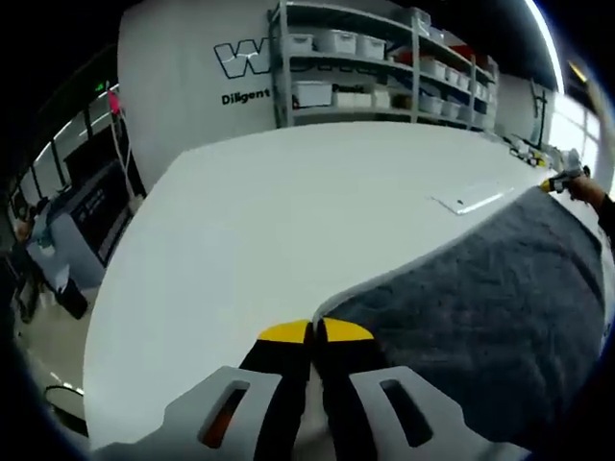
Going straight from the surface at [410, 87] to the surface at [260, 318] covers 344.6 centimetres.
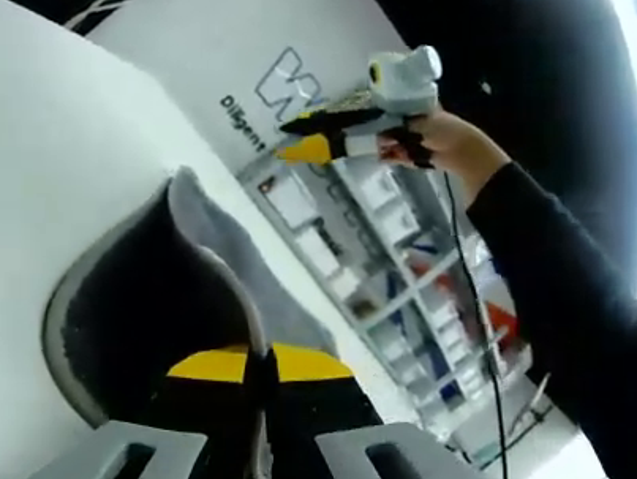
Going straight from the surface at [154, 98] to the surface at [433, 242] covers 314.1 centimetres.
